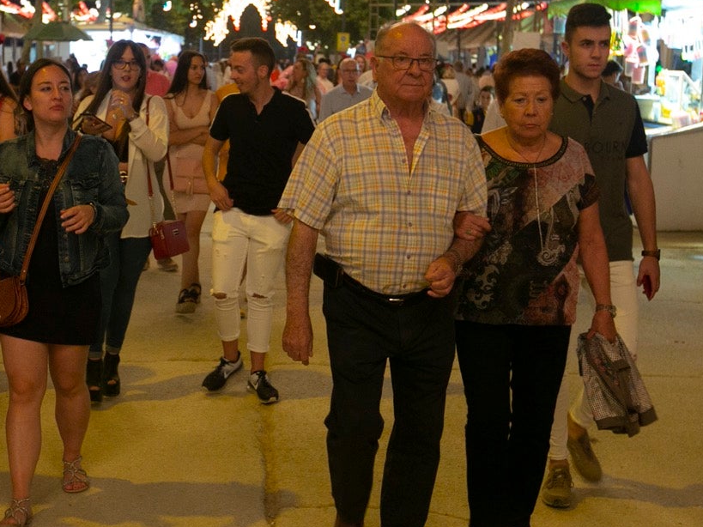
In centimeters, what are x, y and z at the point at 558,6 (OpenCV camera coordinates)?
(322, -401, 1971)

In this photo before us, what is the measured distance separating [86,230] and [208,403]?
6.96 ft

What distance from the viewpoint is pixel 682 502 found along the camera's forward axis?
5464 millimetres

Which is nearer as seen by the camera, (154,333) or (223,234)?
(223,234)

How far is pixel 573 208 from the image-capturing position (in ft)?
14.5

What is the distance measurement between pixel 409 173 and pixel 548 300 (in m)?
0.67

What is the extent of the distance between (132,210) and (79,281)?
222 centimetres

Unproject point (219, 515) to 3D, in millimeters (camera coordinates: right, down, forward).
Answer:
(-542, 1030, 5149)

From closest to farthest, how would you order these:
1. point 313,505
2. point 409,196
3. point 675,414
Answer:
point 409,196 < point 313,505 < point 675,414

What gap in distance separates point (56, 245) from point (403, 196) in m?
1.52

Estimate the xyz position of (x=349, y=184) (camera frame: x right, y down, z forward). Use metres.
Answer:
(-0.01, -0.27, 4.19)

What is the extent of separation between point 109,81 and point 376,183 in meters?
3.28

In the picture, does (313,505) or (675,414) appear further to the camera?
(675,414)

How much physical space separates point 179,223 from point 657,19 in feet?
37.7

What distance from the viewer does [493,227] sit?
173 inches

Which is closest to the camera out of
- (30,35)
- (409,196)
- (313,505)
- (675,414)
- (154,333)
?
(409,196)

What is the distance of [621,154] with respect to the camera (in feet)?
17.2

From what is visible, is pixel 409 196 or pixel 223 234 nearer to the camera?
pixel 409 196

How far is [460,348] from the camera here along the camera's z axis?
15.0ft

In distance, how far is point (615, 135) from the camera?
17.1 ft

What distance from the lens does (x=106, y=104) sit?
22.8 feet

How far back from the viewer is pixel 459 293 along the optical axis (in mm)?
4426

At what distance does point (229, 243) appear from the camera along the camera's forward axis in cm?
696
